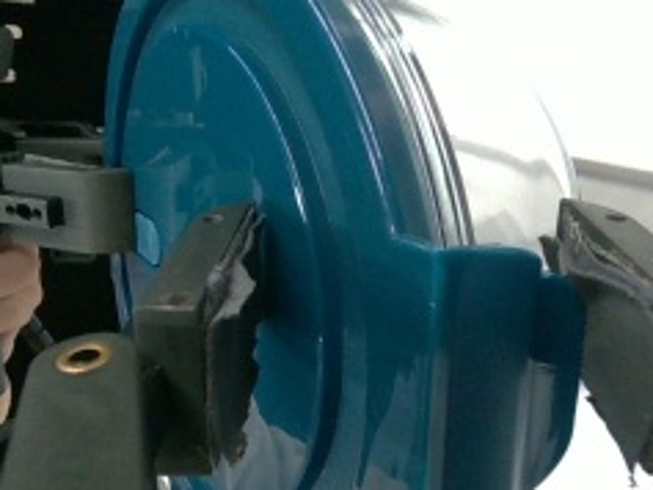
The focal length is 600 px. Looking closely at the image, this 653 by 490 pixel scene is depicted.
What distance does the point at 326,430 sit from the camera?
3.60 inches

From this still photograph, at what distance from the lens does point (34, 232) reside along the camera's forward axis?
17.7cm

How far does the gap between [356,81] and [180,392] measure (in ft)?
0.146

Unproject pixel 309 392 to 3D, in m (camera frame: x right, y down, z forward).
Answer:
(-0.002, 0.022, 0.093)

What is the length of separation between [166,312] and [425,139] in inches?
1.58

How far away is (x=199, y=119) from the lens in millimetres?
128

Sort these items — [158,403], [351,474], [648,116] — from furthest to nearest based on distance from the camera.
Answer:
[648,116], [351,474], [158,403]

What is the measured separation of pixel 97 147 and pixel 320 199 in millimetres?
168

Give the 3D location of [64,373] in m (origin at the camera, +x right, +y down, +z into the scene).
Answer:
(-0.027, 0.013, 0.064)

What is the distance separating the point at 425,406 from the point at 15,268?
21.8 centimetres

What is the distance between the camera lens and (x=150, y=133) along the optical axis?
166 millimetres

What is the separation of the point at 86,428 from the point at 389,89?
2.13 inches

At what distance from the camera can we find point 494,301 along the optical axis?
73mm

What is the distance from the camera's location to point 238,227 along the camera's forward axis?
0.089 metres

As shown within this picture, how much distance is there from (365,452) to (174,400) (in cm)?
3.0

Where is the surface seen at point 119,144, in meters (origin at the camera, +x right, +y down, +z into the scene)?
(-0.065, -0.032, 0.190)

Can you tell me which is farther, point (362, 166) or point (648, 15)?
point (648, 15)

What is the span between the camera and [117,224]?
0.176 meters

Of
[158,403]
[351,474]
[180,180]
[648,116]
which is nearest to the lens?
[158,403]

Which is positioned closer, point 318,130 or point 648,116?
point 318,130

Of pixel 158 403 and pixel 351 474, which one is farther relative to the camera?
pixel 351 474

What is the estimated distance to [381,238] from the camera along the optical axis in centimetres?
7.7

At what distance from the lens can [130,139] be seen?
0.593 feet
